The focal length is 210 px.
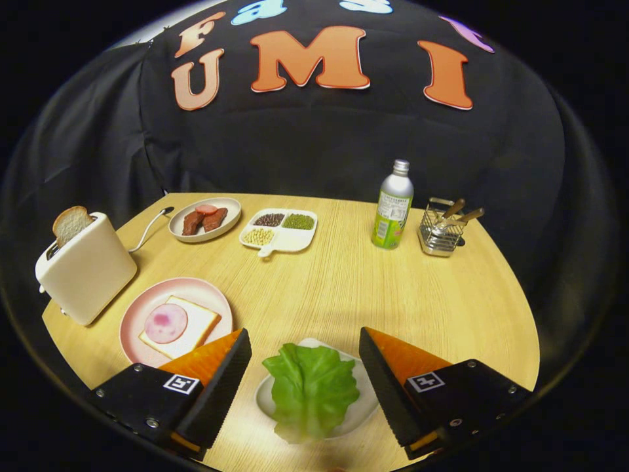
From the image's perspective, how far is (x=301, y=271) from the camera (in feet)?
1.232

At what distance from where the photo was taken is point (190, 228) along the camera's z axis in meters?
0.470

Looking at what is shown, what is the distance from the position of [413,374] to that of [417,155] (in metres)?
0.643

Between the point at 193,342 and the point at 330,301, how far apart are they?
0.702 feet

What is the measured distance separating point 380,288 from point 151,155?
125.4 centimetres

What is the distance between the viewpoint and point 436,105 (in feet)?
1.394

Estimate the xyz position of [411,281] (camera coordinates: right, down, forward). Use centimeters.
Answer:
(17.2, 9.0, 34.3)

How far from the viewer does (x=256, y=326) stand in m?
0.274

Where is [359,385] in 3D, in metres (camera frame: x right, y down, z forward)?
(0.054, 0.196, 0.185)

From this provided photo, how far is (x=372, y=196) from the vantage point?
2.231ft

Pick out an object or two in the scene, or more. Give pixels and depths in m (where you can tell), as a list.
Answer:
- green-labelled bottle (393,206): 0.356 m
- wire utensil holder (442,229)
- leafy greens (310,393): 0.157 m
- bread slice (195,328): 0.239 m
- round wooden table (353,288): 0.338 m
- small white tray (365,404)

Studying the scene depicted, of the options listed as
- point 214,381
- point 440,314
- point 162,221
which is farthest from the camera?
point 162,221

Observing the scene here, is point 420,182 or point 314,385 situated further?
point 420,182

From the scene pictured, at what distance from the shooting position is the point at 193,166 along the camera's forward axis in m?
0.870

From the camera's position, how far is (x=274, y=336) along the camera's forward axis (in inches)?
10.31

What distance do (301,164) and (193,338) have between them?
2.126ft

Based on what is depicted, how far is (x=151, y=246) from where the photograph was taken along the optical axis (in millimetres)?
446

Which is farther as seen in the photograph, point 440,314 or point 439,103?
point 439,103
